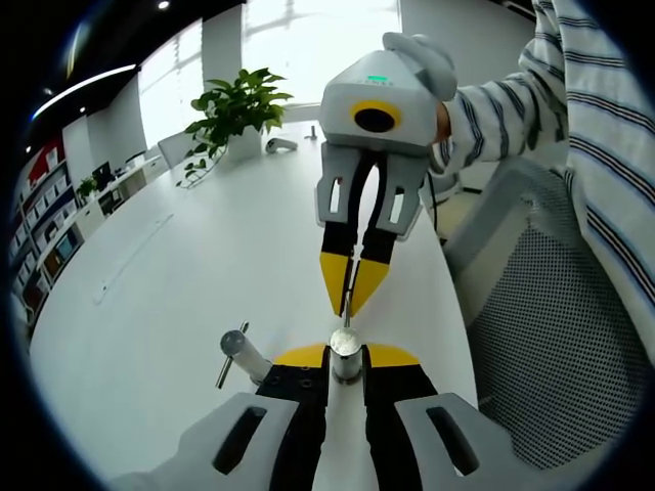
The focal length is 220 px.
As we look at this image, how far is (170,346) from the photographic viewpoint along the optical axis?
168 mm

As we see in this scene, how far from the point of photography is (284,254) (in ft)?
0.926

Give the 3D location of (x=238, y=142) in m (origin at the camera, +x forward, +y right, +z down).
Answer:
(0.662, -0.379, -0.397)

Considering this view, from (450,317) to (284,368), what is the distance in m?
0.180

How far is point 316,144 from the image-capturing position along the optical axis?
2.585 feet

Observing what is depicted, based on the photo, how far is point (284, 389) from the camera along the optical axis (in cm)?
7.1

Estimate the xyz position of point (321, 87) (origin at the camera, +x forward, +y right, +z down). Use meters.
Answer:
(1.837, -0.216, -1.748)

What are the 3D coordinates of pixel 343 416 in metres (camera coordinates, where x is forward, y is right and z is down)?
(0.133, 0.001, 0.130)

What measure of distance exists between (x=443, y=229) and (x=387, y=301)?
145.4cm

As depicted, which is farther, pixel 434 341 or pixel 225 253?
pixel 225 253

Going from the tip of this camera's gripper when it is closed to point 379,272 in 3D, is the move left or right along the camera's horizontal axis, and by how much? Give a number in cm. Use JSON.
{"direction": "right", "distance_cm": 2.2}

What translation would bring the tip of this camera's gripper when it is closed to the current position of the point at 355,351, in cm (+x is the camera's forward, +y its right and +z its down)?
(-0.1, 0.4, -0.1)

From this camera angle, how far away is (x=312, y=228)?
0.326 m

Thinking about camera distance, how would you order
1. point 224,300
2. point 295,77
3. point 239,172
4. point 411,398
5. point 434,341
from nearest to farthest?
point 411,398 < point 434,341 < point 224,300 < point 239,172 < point 295,77

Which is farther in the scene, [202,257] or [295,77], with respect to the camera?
[295,77]

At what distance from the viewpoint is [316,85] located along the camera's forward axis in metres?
1.824

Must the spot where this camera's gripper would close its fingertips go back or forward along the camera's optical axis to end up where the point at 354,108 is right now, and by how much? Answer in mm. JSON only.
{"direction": "back", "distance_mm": 18}

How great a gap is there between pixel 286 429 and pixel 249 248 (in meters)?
0.281

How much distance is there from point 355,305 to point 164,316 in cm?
24.3

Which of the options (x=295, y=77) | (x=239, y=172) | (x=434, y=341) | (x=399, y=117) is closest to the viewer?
(x=399, y=117)

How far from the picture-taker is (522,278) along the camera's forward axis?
168mm

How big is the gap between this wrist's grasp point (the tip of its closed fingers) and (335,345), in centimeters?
0.8

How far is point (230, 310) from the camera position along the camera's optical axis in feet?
0.697

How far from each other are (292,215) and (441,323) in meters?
0.283

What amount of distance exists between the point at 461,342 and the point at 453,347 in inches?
0.40

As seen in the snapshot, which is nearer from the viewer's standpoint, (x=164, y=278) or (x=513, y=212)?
(x=513, y=212)

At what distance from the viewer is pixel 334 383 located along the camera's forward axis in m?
0.156
